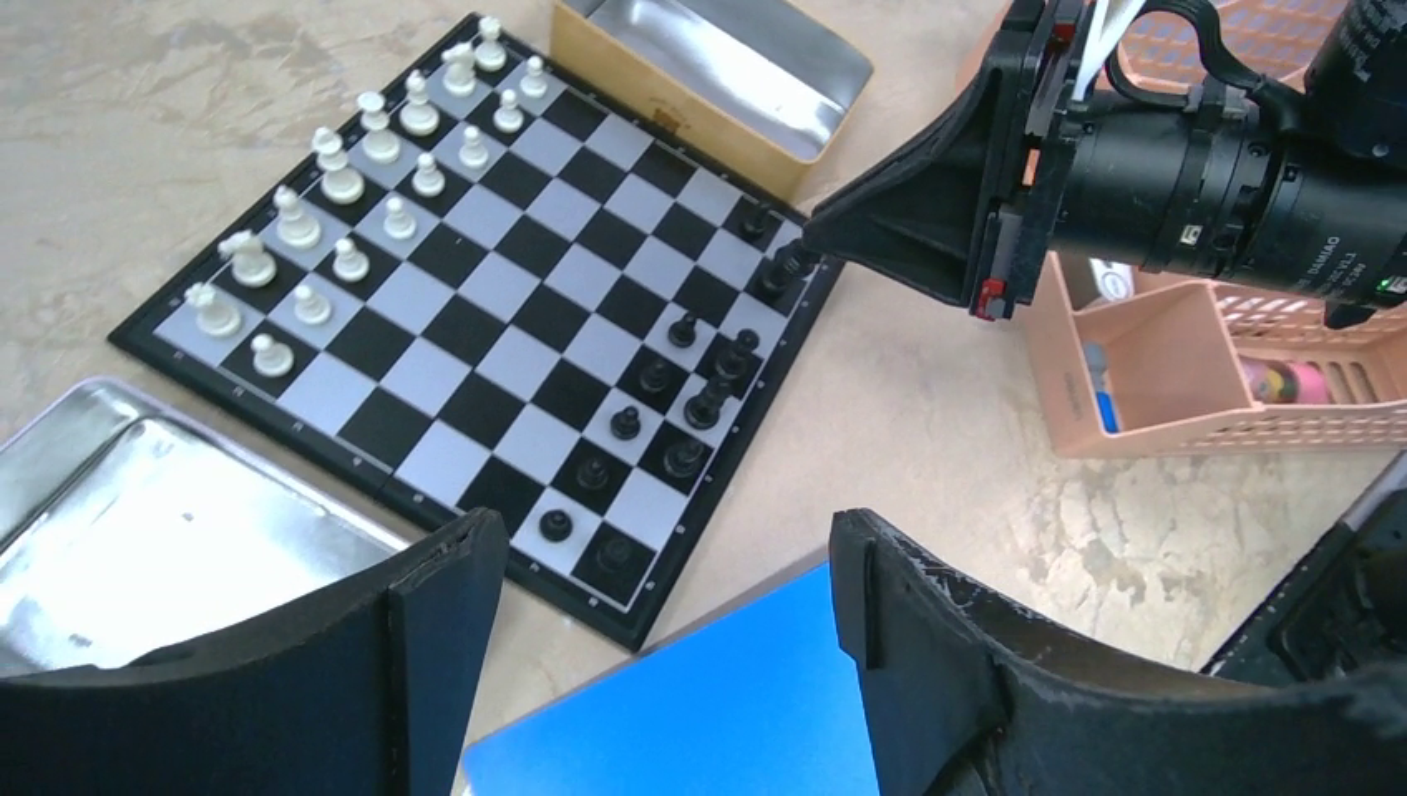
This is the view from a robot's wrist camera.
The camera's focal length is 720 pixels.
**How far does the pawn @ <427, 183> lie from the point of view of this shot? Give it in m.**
0.384 m.

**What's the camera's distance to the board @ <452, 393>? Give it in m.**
0.352 m.

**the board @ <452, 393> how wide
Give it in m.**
0.282 m.

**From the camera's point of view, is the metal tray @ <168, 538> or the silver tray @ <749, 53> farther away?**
The silver tray.

